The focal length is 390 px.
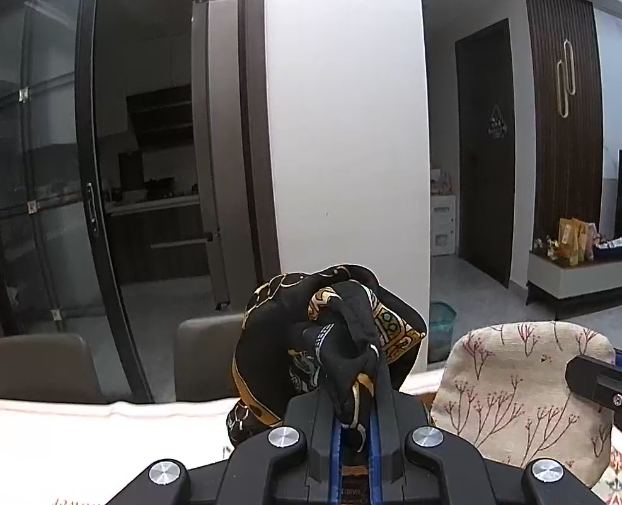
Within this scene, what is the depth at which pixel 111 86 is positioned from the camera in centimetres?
303.9

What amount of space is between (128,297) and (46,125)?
2059mm

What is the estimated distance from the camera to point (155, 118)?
10.689 ft

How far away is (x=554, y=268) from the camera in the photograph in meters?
2.04

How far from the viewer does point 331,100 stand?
131.3 cm

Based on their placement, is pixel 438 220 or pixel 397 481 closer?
pixel 397 481

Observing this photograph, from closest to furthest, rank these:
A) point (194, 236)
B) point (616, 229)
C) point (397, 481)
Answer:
point (397, 481), point (616, 229), point (194, 236)

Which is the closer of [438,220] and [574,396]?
[574,396]

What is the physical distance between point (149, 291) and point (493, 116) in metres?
3.26

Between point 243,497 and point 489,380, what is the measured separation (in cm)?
15.3

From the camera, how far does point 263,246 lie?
143.6cm

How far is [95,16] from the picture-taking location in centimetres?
122.2

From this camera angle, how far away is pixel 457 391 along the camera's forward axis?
18.5cm

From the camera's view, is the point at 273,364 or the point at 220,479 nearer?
the point at 220,479

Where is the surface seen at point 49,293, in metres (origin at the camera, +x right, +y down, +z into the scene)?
(-1.225, 0.175, 1.499)

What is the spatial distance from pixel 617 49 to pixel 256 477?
346.4cm

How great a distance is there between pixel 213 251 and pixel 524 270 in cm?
212.9

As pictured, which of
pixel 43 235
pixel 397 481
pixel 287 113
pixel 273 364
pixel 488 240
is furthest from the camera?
pixel 488 240

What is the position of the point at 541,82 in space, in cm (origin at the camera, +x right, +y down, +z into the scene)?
(148.3, -114.6, 204.7)

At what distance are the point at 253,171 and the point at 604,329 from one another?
2270 mm

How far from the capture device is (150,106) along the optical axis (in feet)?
10.34

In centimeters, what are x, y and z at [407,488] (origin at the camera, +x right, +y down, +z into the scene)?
(1.9, 4.9, 6.7)

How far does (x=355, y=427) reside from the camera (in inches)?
3.66
